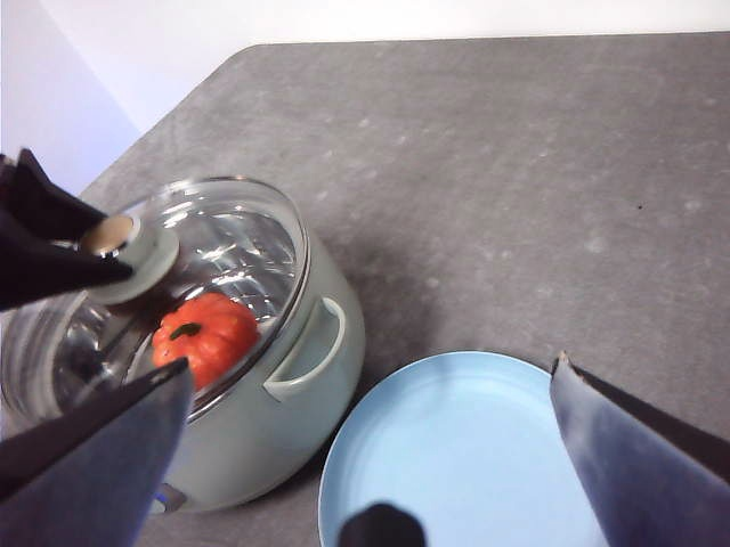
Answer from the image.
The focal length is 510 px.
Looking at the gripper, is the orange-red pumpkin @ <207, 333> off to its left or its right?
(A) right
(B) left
B
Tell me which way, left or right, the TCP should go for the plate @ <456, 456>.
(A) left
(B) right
B
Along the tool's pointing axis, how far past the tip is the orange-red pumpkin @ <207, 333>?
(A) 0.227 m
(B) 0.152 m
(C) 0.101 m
A
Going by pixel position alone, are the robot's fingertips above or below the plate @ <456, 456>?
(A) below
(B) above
B
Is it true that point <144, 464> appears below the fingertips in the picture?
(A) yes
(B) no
A
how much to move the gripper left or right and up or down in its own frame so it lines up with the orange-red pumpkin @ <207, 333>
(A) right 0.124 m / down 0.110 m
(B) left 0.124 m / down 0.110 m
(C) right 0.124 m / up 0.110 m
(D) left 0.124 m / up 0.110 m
B
